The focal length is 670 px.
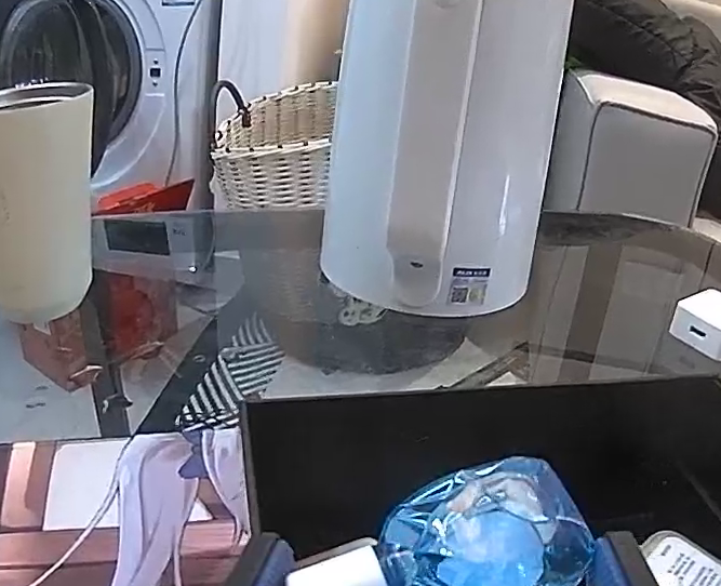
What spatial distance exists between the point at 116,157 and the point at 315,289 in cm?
97.2

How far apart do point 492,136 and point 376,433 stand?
8.83 inches

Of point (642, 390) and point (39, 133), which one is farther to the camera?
point (39, 133)

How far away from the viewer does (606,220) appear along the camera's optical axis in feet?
2.062

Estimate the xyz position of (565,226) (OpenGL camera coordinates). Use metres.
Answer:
(0.188, 0.064, -0.593)

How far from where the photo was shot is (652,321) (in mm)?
429

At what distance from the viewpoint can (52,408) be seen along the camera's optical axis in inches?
11.64

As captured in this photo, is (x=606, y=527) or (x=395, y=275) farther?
(x=395, y=275)

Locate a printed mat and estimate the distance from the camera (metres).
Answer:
[38, 522], 0.228 metres

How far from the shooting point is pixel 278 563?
0.107 meters

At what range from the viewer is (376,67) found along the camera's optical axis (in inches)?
13.91

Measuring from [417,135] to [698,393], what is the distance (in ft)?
0.566

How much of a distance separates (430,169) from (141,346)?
180 mm

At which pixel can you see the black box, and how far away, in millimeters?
(513, 430), 210 millimeters

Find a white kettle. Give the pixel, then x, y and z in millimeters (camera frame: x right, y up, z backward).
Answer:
(449,133), at (40, 76, -307)

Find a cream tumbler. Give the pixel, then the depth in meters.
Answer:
(27, 198), 0.328 meters

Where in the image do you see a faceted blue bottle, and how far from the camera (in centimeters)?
[486, 557], 11.1 centimeters

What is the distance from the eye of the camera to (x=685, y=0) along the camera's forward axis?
132.4 centimetres

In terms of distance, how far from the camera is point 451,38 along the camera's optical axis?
28.8cm

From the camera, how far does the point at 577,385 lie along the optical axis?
20.7 centimetres

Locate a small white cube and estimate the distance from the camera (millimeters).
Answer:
(713, 330), 384 millimeters

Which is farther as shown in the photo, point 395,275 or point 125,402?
point 395,275

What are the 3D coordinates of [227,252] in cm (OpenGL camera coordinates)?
(-9.6, 3.0, -47.1)
